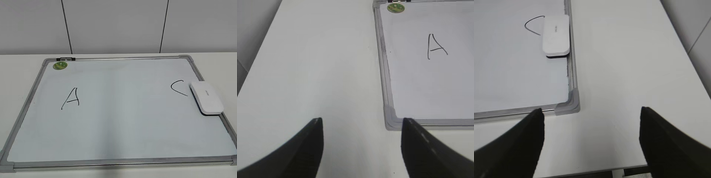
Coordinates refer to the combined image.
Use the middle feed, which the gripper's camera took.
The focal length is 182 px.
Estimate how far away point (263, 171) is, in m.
0.065
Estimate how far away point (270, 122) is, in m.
0.368
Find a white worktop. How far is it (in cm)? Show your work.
Pixel: (318, 66)
Edges: (241, 88), (381, 88)
Apparent size = 381 - 241 = 140 px
Physical size ≈ 31.6 cm
Distance from the camera = focal length × physical size / apparent size = 182 × 31.6 / 140 = 41.1 cm
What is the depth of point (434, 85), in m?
0.408
